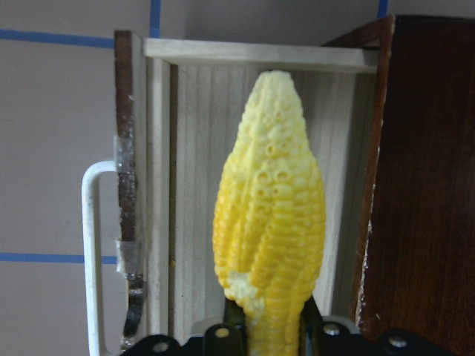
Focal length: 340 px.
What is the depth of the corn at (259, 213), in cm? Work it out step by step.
Physical size ≈ 4.1 cm
Endpoints: (214, 213), (324, 213)
Apparent size = 324 − 214 = 110 px
Distance = focal length × physical size ÷ apparent size = 340 × 4.1 ÷ 110 = 12.7 cm
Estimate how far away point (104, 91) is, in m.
0.360
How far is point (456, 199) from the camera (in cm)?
19.3
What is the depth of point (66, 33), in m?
0.345
